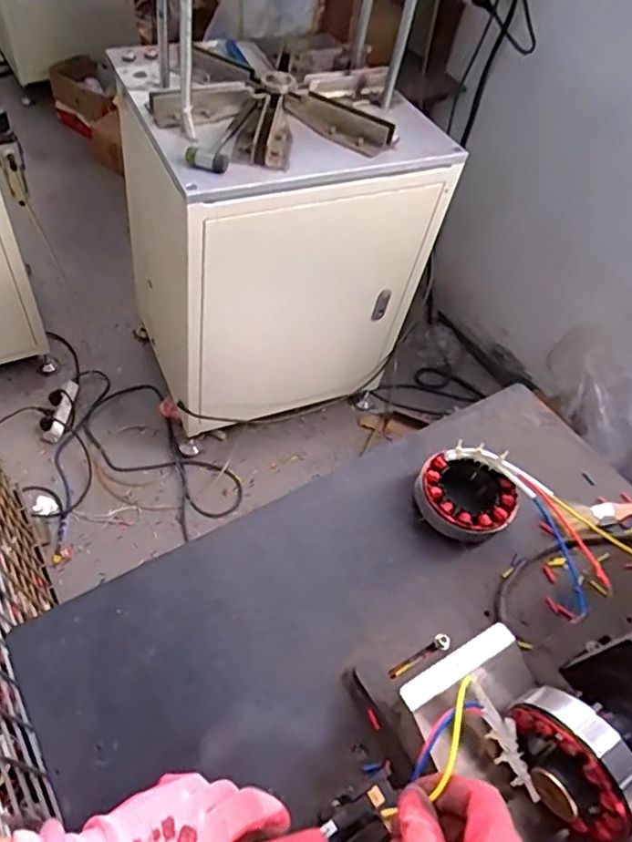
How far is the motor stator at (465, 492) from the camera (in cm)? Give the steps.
Edges: (413, 497), (518, 497)
True size ≈ 10.0 cm
Size in pixels = 518 − 413 = 105 px
Focal length ≈ 580 px
Distance = focal length × true size / size in pixels = 580 × 10.0 / 105 = 55.2 cm
